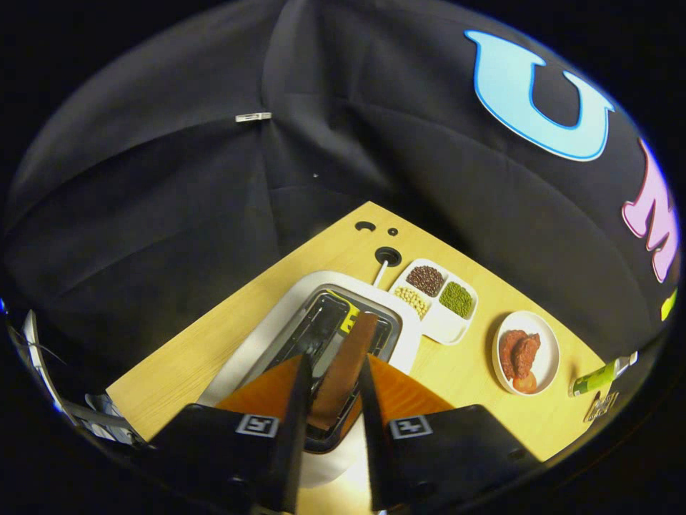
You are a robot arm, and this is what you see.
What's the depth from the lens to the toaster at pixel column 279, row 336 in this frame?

17.2 cm.

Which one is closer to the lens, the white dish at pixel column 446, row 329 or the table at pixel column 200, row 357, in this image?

It's the table.

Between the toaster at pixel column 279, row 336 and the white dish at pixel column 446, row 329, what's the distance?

About 29.7 cm.

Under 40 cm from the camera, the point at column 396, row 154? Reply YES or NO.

NO

